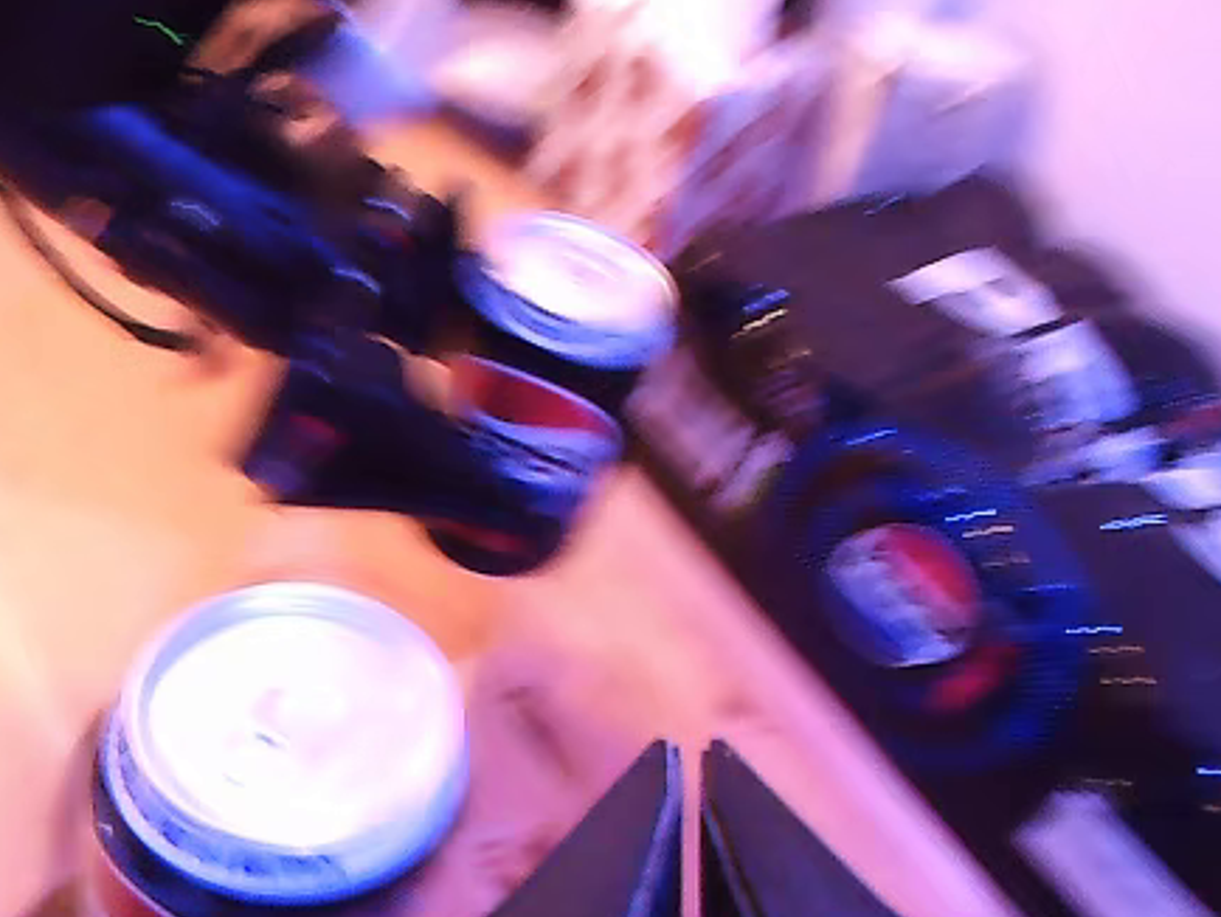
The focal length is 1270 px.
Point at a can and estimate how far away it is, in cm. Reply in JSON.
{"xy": [285, 744], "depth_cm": 21.5}
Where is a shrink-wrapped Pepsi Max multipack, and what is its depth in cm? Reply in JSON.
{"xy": [1191, 682], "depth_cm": 46.1}
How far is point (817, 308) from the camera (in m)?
0.551
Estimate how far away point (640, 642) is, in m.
0.553
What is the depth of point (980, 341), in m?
0.568
